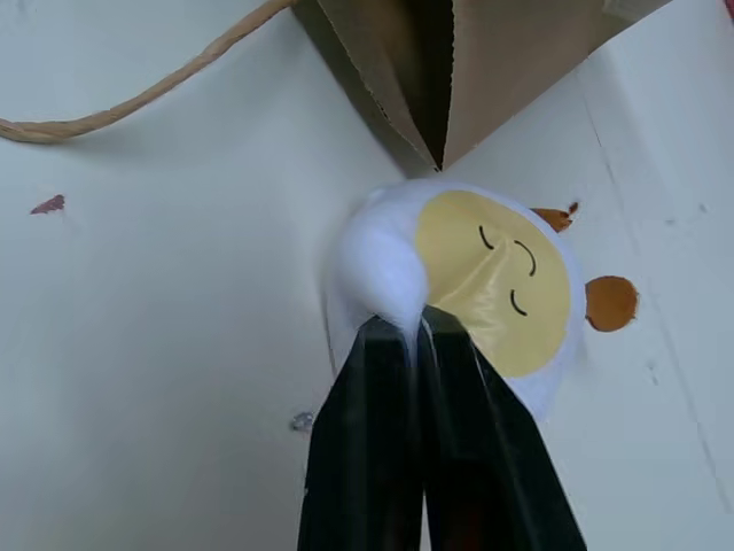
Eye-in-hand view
> Tell me the distance from the viewpoint to the white egg-shaped plush toy at (492, 288).
4.6 inches.
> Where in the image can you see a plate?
Not in the image.
> Where along the depth axis is the point at (270, 142), counting from the camera?
5.4 inches.
